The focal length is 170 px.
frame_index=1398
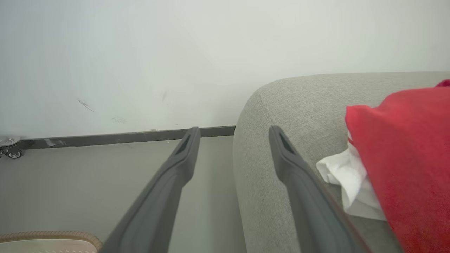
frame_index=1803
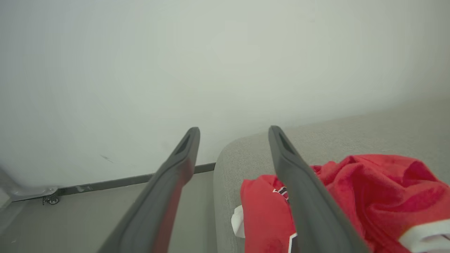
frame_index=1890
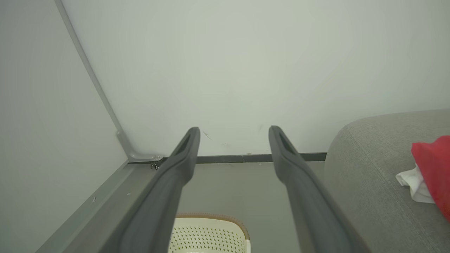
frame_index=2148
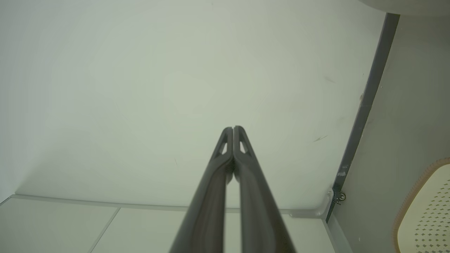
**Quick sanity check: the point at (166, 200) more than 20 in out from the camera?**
yep

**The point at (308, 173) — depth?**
I'd say 35.3 in.

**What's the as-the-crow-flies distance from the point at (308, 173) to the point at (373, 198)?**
Close to 10.8 in.

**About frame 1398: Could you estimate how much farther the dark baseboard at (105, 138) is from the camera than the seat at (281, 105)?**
I'd say 17.1 in.

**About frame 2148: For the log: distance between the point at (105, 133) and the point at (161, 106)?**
The distance is about 12.8 in.

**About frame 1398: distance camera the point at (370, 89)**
The point at (370, 89) sits about 9.9 in away.

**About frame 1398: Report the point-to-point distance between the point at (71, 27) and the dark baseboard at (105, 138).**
Straight line: 15.9 in.

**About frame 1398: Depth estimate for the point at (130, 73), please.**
Estimated at 21.6 in.

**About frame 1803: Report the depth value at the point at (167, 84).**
Estimated at 25.4 in.

